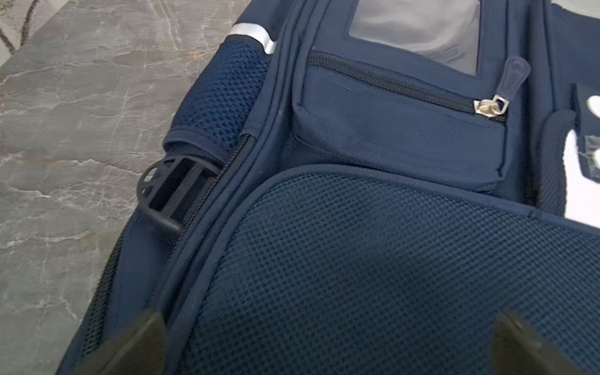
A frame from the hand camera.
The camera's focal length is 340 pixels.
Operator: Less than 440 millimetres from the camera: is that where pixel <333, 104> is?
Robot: yes
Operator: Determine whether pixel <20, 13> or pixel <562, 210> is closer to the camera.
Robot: pixel <562, 210>
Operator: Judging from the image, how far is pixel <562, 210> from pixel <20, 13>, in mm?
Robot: 442
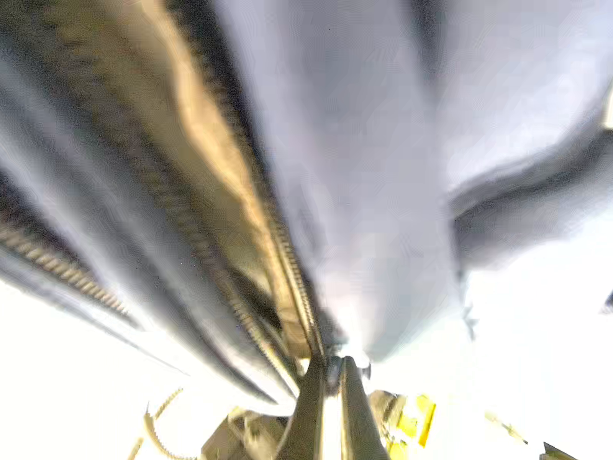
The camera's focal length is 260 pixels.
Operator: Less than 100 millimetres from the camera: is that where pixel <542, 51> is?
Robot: yes
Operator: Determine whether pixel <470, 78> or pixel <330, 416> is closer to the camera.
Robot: pixel <470, 78>
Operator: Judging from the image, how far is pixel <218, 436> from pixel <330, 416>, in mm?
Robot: 167
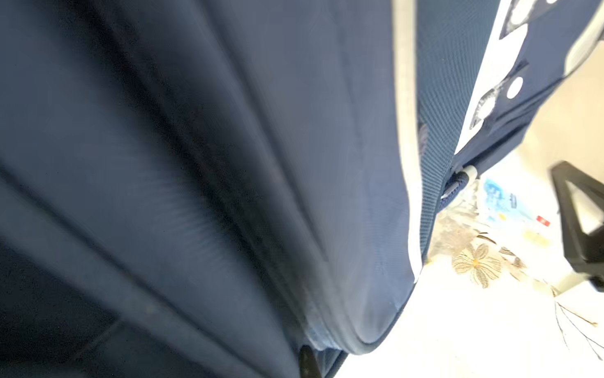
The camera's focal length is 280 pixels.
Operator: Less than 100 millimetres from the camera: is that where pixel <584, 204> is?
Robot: no
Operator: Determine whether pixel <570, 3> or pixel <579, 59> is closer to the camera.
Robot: pixel <570, 3>
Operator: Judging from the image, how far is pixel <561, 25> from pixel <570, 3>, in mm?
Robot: 16
